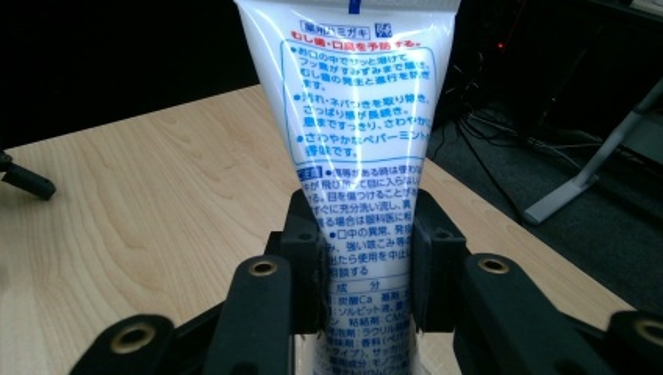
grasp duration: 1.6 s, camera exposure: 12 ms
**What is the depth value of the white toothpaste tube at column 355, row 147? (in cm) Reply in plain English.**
8.5 centimetres, roughly.

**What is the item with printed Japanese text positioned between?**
It is between the two black jaws of the gripper.

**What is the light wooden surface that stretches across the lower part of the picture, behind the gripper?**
A table top

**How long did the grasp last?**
The grasp lasted 1.6 s.

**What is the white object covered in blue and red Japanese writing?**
It is a tube of toothpaste.

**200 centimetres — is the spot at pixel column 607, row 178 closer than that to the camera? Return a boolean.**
True

